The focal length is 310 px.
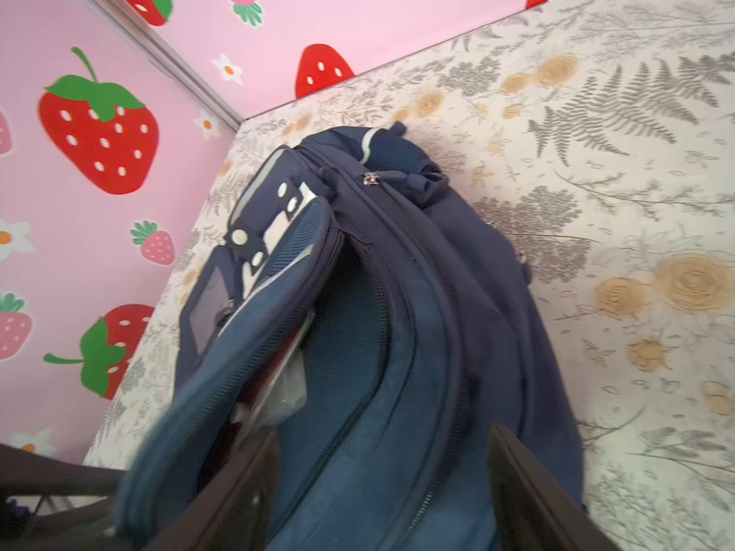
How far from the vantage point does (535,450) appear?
168 millimetres

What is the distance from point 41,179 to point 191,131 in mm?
270

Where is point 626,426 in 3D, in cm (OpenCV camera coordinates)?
(16.3, 8.8, 18.7)

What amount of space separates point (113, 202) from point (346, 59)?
495 mm

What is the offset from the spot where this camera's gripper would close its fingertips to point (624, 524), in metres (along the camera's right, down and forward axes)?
(0.144, 0.086, 0.078)

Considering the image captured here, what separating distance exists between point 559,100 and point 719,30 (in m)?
0.120

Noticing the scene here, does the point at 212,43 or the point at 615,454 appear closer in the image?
the point at 615,454

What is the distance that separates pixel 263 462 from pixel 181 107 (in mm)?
798

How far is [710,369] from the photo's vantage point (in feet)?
0.576

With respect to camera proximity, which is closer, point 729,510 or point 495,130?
point 729,510

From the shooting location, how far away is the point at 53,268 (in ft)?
1.768

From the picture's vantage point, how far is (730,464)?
0.523 feet

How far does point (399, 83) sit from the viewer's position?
453 mm

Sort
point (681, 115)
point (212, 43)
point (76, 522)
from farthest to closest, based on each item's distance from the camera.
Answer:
point (212, 43), point (681, 115), point (76, 522)

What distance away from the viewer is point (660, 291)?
0.201 metres

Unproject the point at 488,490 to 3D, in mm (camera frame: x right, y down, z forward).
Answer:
(61, 100, 153)

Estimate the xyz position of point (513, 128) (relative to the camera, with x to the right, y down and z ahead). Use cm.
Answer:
(15.5, -14.5, 31.5)

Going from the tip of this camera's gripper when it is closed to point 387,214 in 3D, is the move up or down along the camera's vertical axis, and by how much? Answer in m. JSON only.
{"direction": "up", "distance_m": 0.089}

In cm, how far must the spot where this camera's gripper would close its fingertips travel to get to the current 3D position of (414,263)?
11.4

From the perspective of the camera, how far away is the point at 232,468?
3.06 inches

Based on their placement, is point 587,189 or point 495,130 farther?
point 495,130

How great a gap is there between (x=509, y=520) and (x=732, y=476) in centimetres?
18.1

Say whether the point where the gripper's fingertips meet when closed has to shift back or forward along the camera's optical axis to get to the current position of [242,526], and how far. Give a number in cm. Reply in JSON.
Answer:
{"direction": "back", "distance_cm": 1.7}

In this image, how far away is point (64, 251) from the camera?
54.8 cm

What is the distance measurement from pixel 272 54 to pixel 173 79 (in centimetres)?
24.5

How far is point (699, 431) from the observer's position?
6.67 inches

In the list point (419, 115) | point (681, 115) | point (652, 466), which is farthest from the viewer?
point (419, 115)
